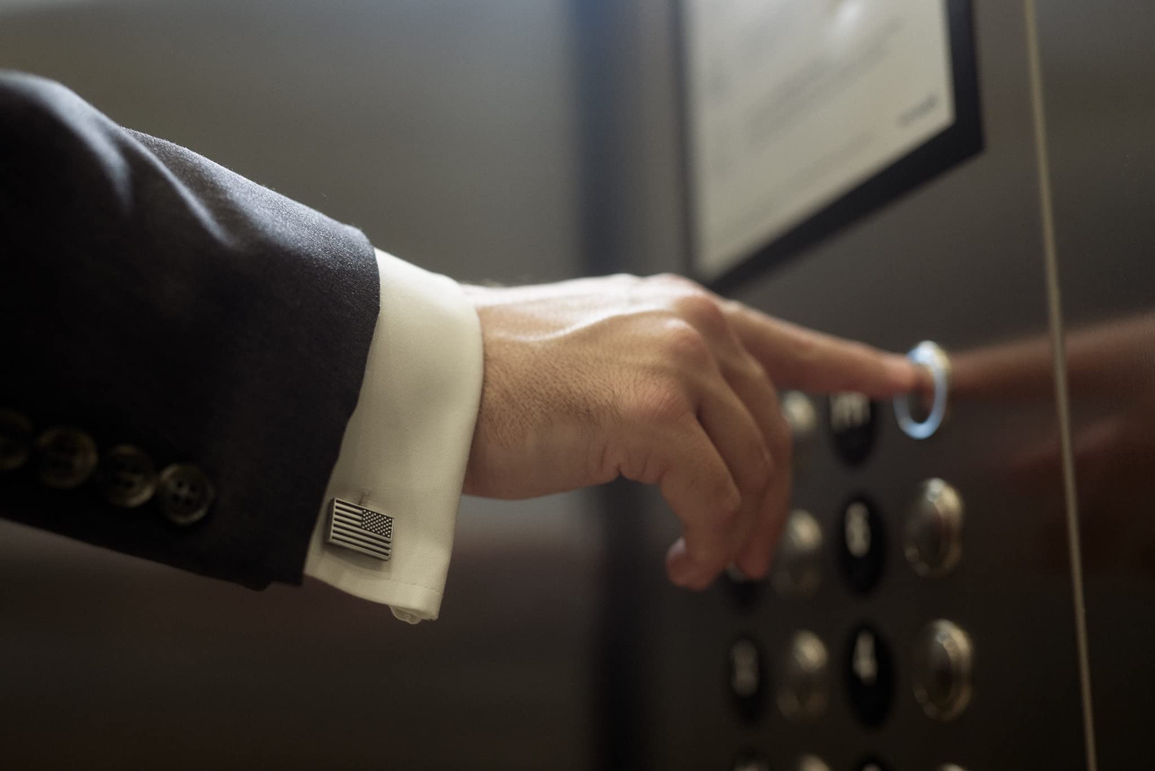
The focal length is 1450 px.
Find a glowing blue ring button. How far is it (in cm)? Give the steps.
Pixel: (942, 390)
Edges: (916, 438), (935, 345)
Apparent span = √((935 - 916)² + (438 - 345)²) = 95 px
Physical span ≈ 3.4 cm
Distance from the camera = focal length × physical span / apparent span = 1450 × 3.4 / 95 = 51.9 cm
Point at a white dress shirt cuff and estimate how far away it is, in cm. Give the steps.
Pixel: (409, 441)
Edges: (385, 604), (433, 274)
Apparent span = √((433 - 385)² + (604 - 274)²) = 333 px
Physical span ≈ 10.3 cm
Distance from the camera = focal length × physical span / apparent span = 1450 × 10.3 / 333 = 44.8 cm
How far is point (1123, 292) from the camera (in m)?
0.42
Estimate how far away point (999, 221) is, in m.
0.47
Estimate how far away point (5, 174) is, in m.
0.39
